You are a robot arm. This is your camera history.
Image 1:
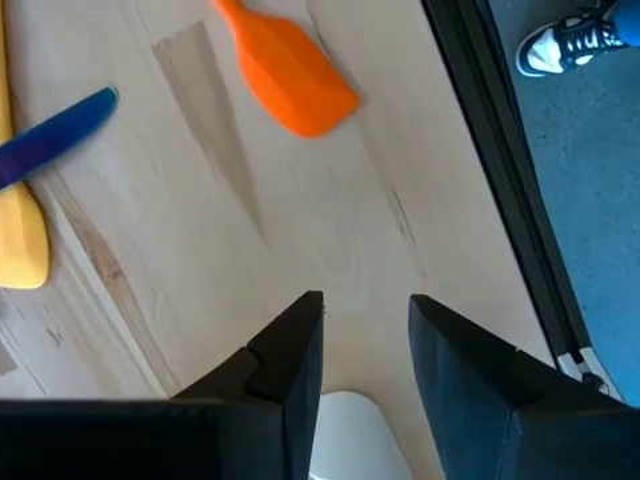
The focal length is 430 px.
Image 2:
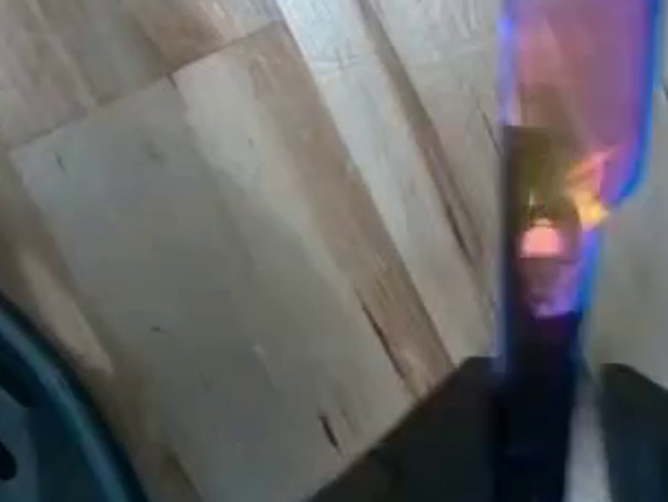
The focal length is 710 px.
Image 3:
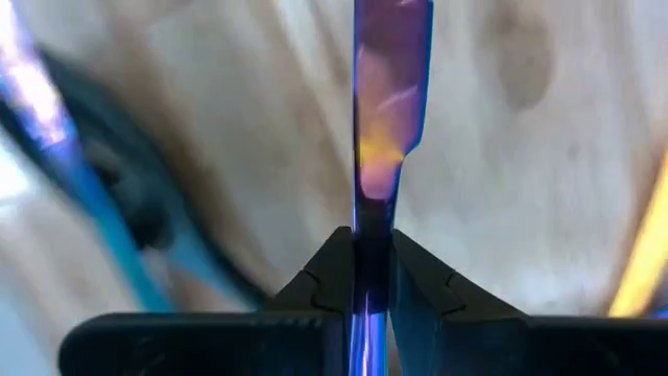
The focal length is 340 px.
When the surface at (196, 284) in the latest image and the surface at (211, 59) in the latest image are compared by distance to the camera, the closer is the surface at (211, 59) in the latest image.
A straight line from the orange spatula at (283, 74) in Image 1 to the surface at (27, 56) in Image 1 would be 14 cm long.
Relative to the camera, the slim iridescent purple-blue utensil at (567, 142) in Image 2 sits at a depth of 9 cm.
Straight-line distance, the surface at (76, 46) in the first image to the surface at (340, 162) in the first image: 16 cm.
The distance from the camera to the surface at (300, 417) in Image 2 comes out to 11 cm.
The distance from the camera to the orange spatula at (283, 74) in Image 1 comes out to 22 cm.
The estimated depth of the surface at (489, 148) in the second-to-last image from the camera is 10 cm.
